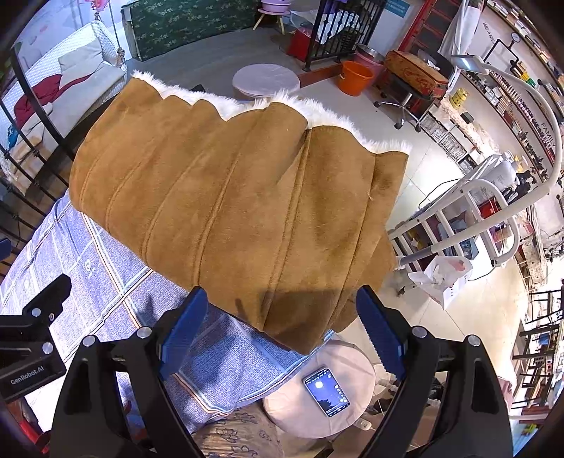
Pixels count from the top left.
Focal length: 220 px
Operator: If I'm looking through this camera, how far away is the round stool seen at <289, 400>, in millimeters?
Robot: 420
